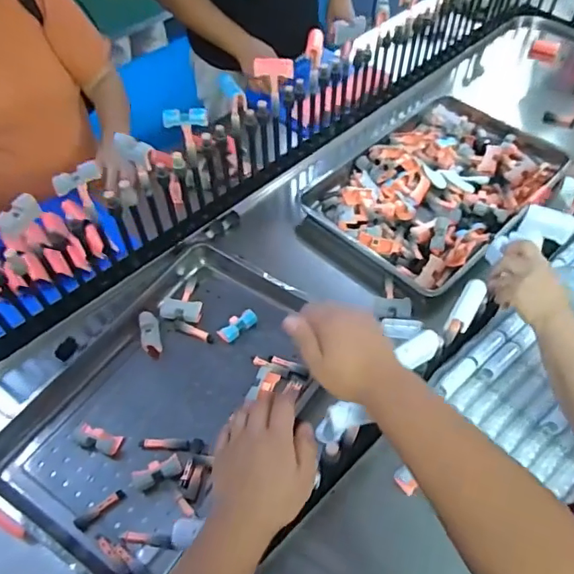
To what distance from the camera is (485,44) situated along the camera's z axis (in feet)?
5.601

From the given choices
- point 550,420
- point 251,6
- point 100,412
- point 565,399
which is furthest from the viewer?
point 251,6

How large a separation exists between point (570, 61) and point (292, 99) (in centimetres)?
101.8

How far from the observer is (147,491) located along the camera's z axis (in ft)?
2.525

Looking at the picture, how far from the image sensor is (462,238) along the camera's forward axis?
1.075m

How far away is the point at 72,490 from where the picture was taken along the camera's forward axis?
2.547 ft

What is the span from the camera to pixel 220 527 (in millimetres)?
426

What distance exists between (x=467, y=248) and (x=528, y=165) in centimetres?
34.4

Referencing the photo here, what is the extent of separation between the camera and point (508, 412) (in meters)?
0.799

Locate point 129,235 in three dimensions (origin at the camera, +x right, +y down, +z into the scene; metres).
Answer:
(-0.316, -0.095, 1.029)

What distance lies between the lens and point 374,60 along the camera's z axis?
1341 mm

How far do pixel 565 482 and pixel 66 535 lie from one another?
0.772 metres

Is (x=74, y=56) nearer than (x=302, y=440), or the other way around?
(x=302, y=440)

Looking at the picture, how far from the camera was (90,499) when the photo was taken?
76.6 cm

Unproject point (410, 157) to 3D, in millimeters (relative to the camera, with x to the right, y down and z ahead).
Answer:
(294, -296, 1218)

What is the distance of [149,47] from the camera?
2231mm

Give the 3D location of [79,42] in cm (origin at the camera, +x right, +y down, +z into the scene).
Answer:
(-45.3, -52.2, 118.3)

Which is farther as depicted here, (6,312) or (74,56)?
(74,56)

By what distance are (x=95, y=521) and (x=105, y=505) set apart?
27mm

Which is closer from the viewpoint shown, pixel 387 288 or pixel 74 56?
pixel 387 288

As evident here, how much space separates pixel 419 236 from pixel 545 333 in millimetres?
467

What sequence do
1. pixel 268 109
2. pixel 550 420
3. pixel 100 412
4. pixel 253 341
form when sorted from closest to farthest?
1. pixel 550 420
2. pixel 100 412
3. pixel 253 341
4. pixel 268 109

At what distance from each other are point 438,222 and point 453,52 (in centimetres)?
77.2
